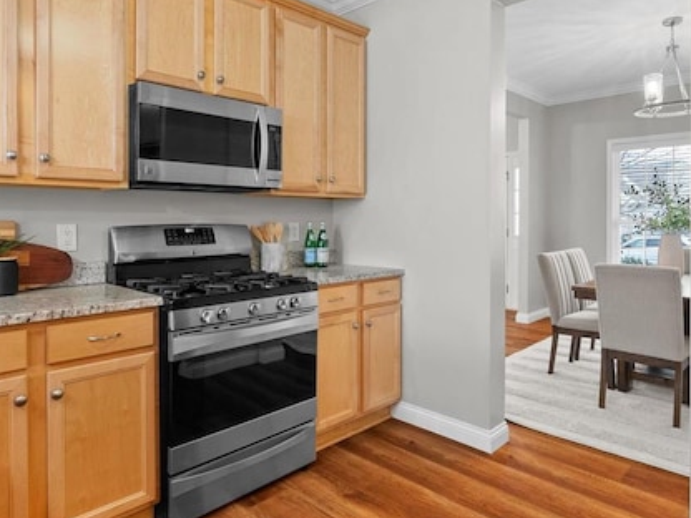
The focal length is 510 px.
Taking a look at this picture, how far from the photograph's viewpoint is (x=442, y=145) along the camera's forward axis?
9.36 ft

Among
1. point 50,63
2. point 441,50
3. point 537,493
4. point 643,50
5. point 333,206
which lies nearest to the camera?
point 50,63

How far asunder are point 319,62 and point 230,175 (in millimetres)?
938

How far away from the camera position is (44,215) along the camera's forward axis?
7.48 feet

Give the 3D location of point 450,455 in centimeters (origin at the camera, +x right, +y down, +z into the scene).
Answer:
(55, 102, 272)

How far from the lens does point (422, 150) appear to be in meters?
2.95

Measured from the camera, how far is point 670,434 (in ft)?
9.43

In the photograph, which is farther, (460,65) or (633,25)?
(633,25)

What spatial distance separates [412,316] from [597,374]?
5.86 ft

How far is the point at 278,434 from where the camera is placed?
95.2 inches

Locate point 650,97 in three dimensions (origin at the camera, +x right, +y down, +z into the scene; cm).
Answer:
(217, -116, 357)

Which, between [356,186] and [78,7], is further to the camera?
[356,186]

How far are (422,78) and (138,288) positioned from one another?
190 centimetres

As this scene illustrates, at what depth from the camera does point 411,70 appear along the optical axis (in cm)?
297

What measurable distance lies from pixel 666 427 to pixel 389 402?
1585mm

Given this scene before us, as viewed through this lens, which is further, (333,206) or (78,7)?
(333,206)

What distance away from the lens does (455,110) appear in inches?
109

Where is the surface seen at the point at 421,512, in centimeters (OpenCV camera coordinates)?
(32, 106, 221)

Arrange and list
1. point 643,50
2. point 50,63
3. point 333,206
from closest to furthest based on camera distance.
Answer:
1. point 50,63
2. point 333,206
3. point 643,50

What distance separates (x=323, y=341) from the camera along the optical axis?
8.73 ft

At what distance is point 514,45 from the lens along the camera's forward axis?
4.23 meters

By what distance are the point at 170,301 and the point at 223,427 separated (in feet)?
1.96

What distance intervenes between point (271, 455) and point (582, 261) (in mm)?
3294
